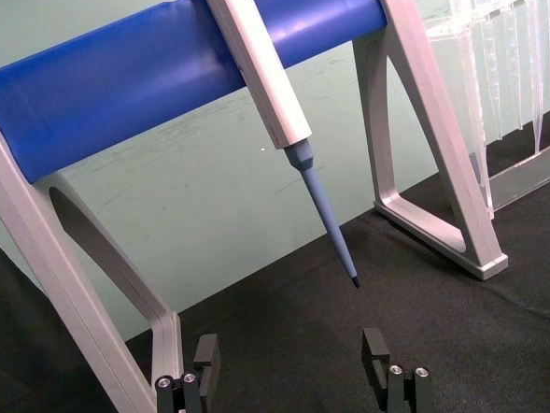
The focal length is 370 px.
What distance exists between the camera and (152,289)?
0.369 meters

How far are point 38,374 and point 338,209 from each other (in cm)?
60.8

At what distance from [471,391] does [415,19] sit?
0.250 meters

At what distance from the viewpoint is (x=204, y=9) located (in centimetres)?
23.4

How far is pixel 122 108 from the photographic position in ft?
0.775

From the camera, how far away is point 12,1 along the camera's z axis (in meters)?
0.518

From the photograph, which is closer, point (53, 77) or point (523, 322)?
point (53, 77)

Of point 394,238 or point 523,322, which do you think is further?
point 394,238

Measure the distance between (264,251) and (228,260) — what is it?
7.7 centimetres

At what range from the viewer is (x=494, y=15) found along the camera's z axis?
316 mm

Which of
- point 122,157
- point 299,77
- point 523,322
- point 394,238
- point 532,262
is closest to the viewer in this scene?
point 523,322

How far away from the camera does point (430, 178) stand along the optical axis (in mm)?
458

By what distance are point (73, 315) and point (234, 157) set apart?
48.0 centimetres

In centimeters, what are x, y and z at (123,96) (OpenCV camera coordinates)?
(-9.8, -7.1, 23.5)

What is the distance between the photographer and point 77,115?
232 mm

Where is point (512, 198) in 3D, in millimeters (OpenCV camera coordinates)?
(237, -8, 363)

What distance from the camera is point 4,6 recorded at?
0.517 m

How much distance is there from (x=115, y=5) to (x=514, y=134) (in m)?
0.610

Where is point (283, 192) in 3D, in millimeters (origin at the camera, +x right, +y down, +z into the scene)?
(17, -29, 739)

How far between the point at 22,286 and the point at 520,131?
2.483ft

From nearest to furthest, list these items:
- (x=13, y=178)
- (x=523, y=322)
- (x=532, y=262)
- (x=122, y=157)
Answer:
(x=13, y=178) → (x=523, y=322) → (x=532, y=262) → (x=122, y=157)

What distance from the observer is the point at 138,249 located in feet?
2.210

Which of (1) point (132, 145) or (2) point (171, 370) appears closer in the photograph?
(2) point (171, 370)
